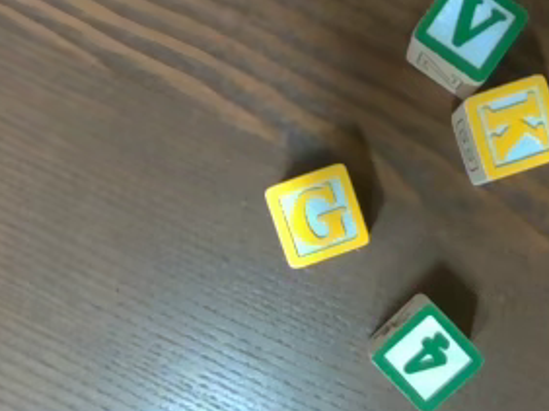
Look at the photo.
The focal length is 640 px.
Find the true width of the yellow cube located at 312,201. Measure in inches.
1.2 in.
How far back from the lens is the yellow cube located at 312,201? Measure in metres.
0.222 m.
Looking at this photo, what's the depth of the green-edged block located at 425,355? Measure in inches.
8.9 in.
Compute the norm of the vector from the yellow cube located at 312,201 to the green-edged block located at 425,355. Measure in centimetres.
6.8 cm.
